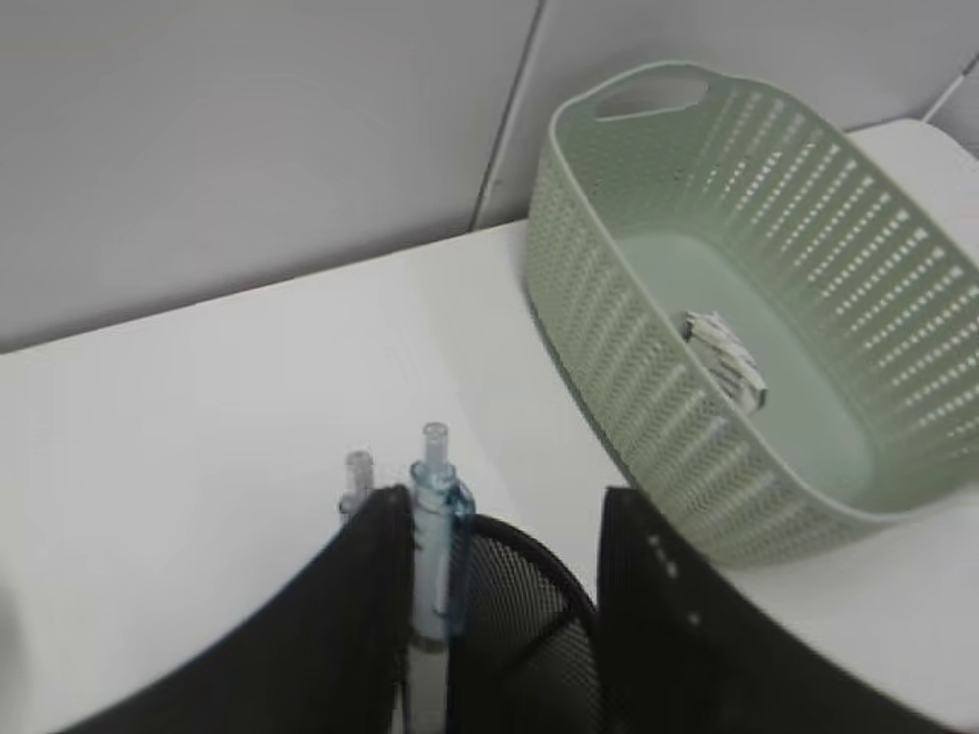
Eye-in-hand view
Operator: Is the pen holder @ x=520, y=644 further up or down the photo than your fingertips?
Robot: down
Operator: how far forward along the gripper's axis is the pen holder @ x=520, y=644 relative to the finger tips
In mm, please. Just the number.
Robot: 48
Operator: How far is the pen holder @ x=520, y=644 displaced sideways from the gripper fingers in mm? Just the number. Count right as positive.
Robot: 5
